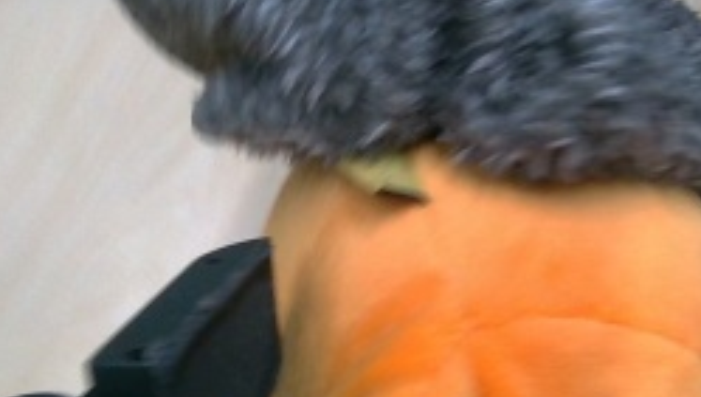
For this image, determine the depth of point (x=510, y=212). In millimetres, please. 99
For this image, determine the depth of point (x=119, y=277). In millimetres, please. 247
For this image, determine the depth of point (x=66, y=311). In millimetres, please. 241
